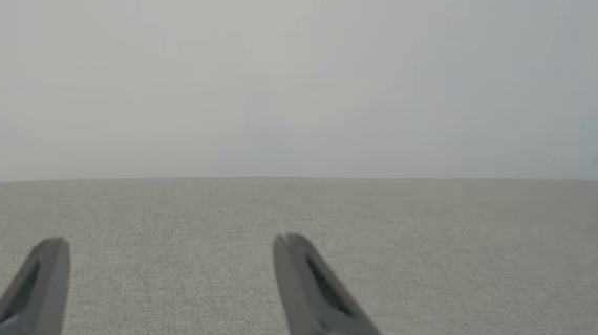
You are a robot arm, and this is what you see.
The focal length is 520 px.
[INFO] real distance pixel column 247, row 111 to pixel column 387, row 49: 20 centimetres
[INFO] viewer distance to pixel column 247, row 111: 70 centimetres
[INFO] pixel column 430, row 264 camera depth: 41 centimetres
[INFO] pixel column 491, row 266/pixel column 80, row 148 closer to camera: Pixel column 491, row 266
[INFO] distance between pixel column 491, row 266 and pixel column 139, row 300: 25 centimetres
